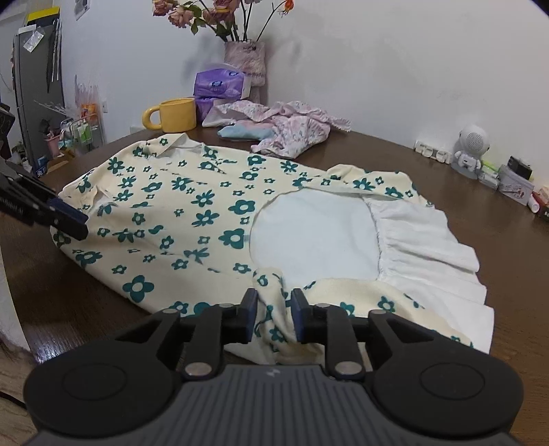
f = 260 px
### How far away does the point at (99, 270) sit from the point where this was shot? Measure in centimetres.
20.2 cm

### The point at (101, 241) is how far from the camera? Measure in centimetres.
23.5 cm

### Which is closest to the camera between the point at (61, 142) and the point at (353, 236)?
The point at (353, 236)

